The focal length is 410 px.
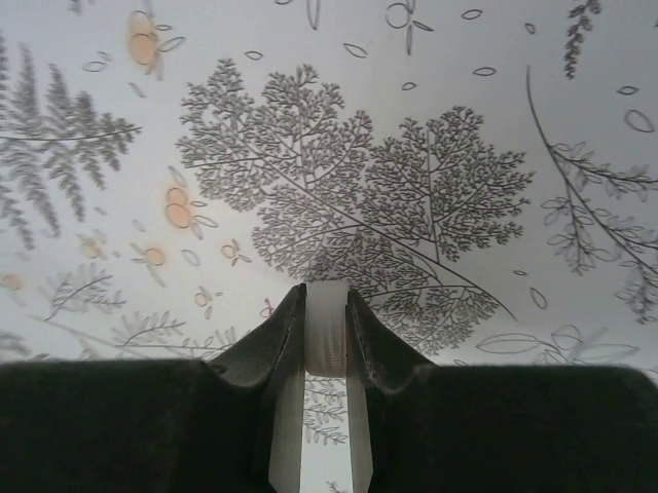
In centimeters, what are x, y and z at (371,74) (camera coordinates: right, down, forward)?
(1.2, -5.2, 12.3)

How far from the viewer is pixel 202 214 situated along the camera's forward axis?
0.513ft

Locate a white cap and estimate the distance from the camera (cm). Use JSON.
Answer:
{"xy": [327, 327], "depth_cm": 13.4}

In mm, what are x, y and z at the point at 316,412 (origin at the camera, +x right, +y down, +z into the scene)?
(-7, 74, 179)

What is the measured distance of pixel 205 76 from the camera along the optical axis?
0.446 ft

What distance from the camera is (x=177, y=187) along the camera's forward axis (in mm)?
155

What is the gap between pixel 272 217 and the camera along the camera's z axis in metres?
0.149

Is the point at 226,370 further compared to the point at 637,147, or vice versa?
the point at 637,147

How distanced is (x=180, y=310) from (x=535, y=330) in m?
0.142

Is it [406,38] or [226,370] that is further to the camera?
[406,38]

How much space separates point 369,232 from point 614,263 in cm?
7.7

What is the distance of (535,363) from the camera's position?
14.4 centimetres

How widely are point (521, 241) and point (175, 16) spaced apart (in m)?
0.134

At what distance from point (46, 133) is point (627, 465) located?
19.9cm

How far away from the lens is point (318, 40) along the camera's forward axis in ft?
0.403

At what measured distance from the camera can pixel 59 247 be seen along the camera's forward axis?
0.182m

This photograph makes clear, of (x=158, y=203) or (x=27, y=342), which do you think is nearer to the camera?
(x=158, y=203)

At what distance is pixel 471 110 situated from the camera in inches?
4.69
